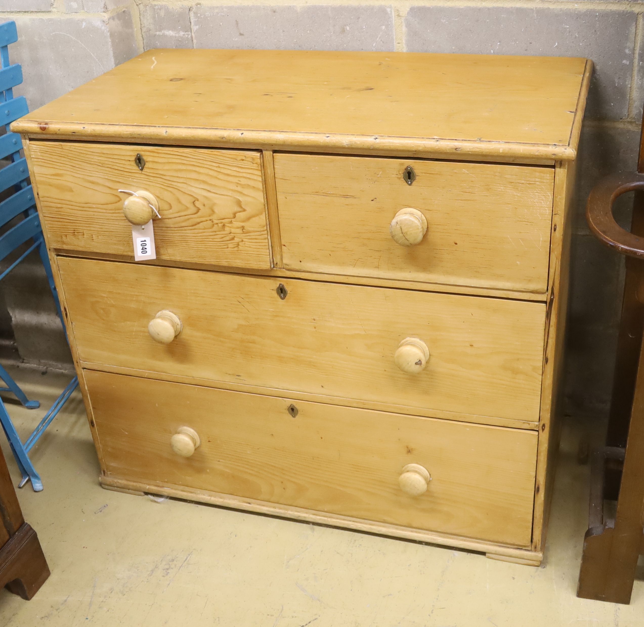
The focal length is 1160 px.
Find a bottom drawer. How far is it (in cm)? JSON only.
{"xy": [320, 457], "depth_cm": 214.4}
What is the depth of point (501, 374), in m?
1.941
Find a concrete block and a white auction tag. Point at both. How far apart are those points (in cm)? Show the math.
Concrete block: at (538, 40), depth ≈ 213.4 cm
White auction tag: at (144, 242), depth ≈ 198.7 cm
Gap in the image plane ≈ 79.6 cm
Depth gap = 213.4 - 198.7 = 14.7 cm
Straight-line distance = √(gap in the image plane² + depth gap²) = √(79.6² + 14.7²) = 80.9 cm
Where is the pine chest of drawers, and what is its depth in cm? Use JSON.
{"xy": [322, 282], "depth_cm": 196.1}
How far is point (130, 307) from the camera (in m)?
2.104
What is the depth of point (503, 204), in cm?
179.8
